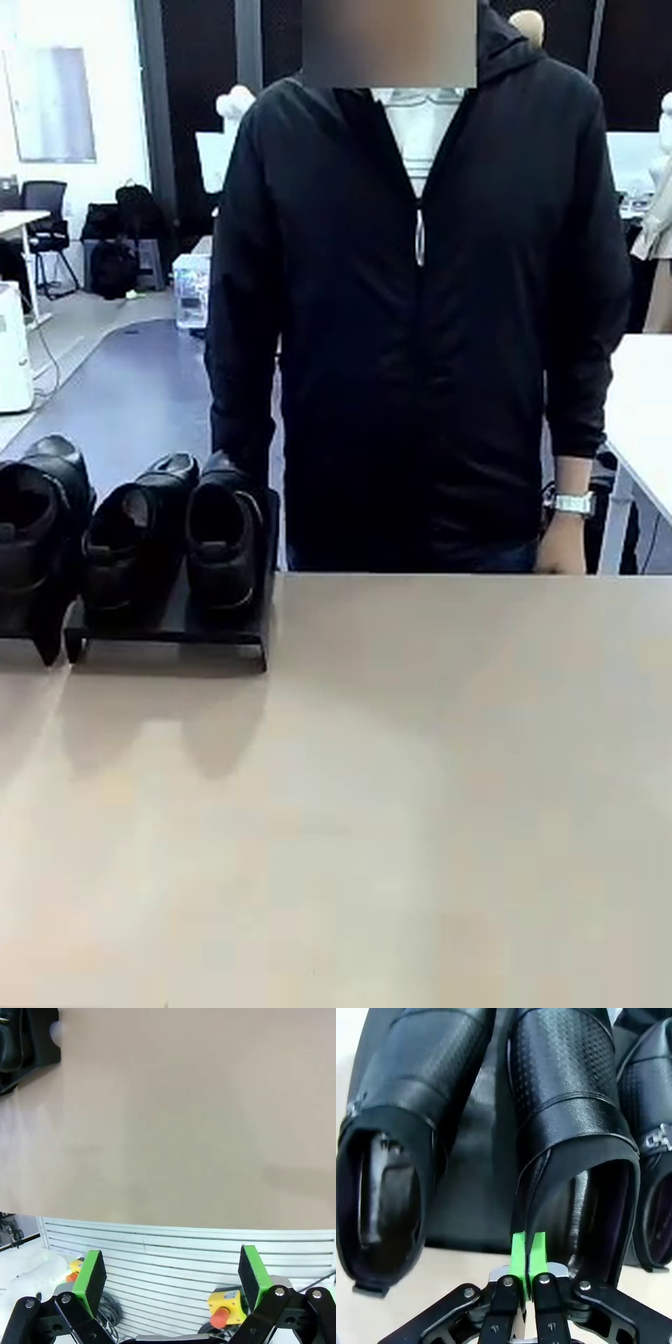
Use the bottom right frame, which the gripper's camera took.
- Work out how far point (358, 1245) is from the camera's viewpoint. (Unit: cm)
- 15.6 centimetres.
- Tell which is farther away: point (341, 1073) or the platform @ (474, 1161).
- Point (341, 1073).
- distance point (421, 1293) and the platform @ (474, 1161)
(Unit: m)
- 0.200 metres.
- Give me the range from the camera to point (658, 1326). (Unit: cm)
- 7.3 centimetres.
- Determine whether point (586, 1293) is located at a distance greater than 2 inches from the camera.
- Yes.
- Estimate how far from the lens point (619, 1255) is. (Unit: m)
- 0.144 metres.
